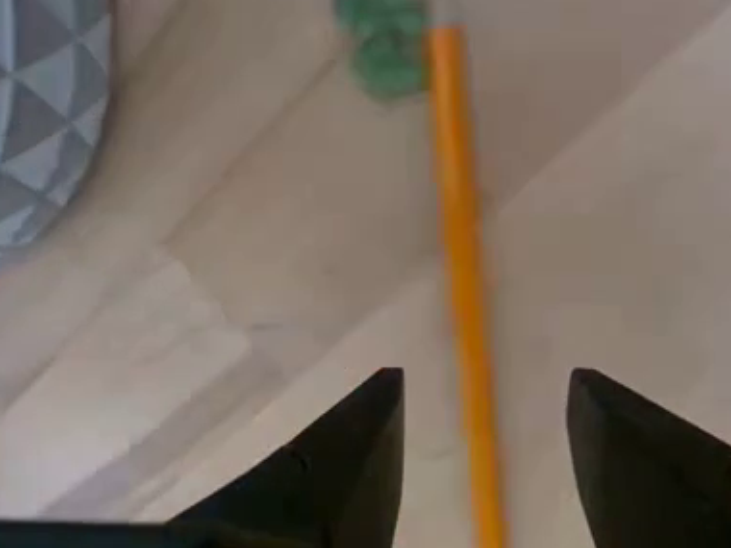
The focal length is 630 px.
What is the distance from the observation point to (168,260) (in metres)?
0.158

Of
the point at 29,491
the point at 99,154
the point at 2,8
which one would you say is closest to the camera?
the point at 2,8

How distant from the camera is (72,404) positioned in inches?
6.85

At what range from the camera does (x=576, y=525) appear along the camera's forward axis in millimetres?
149

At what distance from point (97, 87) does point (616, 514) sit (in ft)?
0.437

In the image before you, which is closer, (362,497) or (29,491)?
(362,497)

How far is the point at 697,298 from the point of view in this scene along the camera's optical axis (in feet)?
0.430

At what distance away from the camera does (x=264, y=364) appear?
15.8 cm

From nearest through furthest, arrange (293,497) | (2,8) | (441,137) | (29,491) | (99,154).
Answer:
(293,497) → (2,8) → (441,137) → (99,154) → (29,491)

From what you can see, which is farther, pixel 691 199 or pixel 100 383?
pixel 100 383

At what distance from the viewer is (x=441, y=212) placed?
0.139 meters

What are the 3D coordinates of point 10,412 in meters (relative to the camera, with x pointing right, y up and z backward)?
(-0.099, -0.039, -0.179)

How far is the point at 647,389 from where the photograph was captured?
0.451ft

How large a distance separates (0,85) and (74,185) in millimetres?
41

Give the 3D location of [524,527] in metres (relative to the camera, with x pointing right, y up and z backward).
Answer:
(0.040, -0.064, -0.152)

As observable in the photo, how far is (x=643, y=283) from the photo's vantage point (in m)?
0.133

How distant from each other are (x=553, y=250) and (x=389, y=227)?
0.037 metres

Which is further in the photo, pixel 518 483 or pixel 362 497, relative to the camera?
pixel 518 483

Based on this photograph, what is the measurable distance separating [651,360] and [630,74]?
63mm

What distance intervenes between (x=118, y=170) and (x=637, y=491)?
0.135m

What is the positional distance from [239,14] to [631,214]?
0.097m

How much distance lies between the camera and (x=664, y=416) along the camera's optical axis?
0.080 meters

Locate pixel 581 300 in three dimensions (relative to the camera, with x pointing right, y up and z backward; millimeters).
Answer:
(49, -6, -137)
